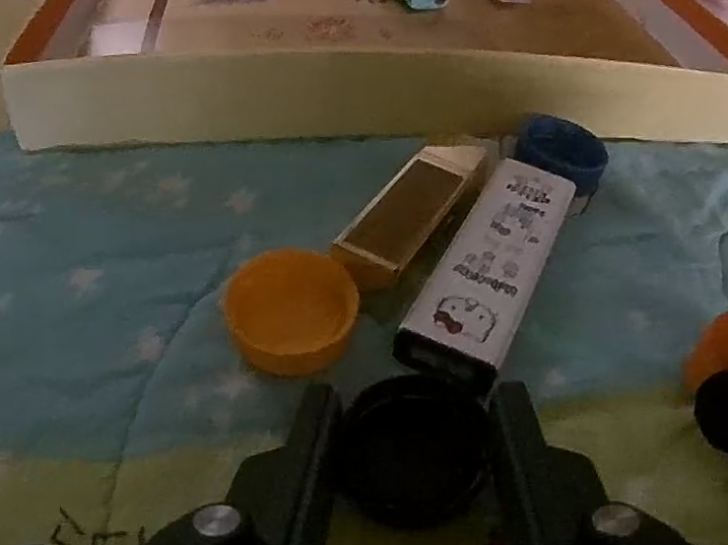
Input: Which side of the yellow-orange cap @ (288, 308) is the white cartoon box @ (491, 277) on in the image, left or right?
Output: right
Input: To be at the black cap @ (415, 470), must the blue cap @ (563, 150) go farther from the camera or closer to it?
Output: closer
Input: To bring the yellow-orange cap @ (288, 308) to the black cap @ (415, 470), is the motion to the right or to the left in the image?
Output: right
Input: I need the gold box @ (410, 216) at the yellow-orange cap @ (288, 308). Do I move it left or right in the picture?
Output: left
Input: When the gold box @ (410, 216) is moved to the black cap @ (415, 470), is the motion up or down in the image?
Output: down
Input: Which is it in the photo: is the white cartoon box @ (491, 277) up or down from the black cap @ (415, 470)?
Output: up
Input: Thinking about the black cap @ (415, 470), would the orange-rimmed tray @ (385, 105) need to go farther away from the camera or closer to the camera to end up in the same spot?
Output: closer
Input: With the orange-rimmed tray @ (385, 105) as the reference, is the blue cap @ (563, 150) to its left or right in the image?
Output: right
